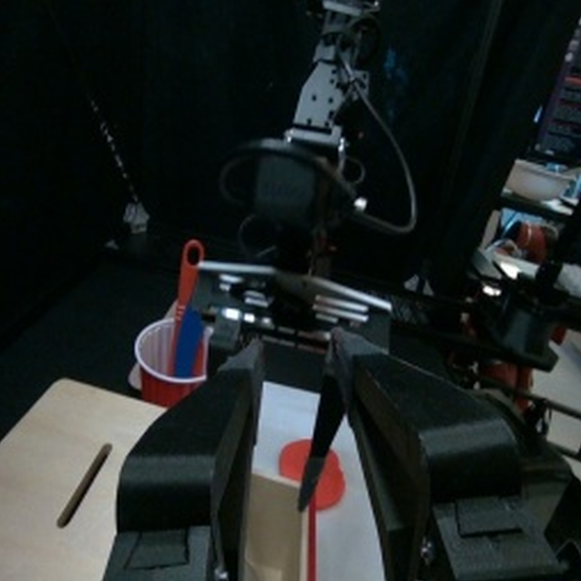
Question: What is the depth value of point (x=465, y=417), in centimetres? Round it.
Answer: 8 centimetres

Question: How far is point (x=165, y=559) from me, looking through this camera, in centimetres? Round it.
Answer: 7 centimetres

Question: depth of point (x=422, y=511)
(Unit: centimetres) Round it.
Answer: 7 centimetres

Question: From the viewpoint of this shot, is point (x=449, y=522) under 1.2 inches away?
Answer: no

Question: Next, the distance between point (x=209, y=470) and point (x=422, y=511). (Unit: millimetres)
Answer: 45 millimetres

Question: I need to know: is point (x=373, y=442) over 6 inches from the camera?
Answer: no

